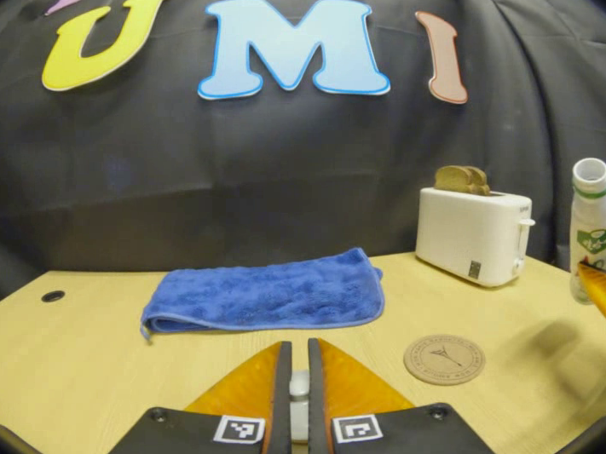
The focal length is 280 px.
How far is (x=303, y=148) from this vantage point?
51.1 cm

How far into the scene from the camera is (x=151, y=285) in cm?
46.9

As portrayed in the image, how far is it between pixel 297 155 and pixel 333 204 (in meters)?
0.134

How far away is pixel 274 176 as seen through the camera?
0.518m

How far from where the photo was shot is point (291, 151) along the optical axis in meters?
0.509

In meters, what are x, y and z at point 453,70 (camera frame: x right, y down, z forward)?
(0.389, -0.448, 0.496)

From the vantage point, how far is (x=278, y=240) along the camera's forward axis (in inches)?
21.95

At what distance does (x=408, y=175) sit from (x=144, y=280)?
2.059ft

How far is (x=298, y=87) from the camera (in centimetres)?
47.6

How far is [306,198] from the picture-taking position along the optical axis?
1.770ft

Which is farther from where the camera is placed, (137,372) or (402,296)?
(402,296)

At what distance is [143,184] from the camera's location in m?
0.472

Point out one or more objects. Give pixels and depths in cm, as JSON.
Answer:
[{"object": "small lid", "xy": [300, 386], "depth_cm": 9.5}]

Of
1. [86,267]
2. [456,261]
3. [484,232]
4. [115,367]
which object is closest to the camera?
[115,367]

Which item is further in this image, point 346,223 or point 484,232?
point 346,223

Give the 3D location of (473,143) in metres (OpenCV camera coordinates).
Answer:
(0.433, -0.236, 0.555)

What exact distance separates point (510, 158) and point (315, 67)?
574mm

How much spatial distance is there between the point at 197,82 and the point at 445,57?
600 millimetres
